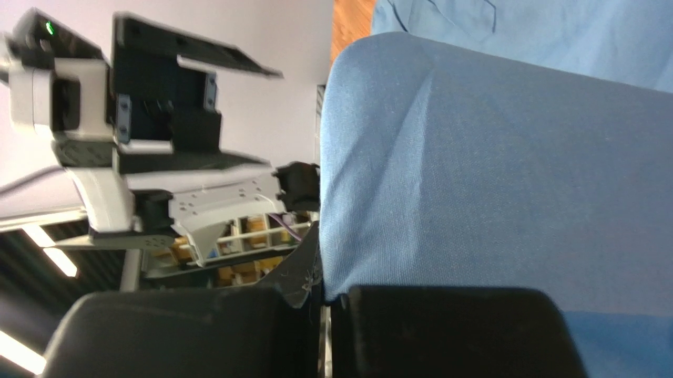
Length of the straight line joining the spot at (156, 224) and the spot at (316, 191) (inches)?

10.6 inches

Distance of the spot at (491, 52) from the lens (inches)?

10.9 inches

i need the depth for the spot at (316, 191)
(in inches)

24.2 inches

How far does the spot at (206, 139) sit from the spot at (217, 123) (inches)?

0.9 inches

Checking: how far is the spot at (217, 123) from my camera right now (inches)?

13.6 inches

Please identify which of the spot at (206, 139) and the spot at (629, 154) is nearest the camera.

the spot at (629, 154)

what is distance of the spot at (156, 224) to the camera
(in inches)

21.4 inches

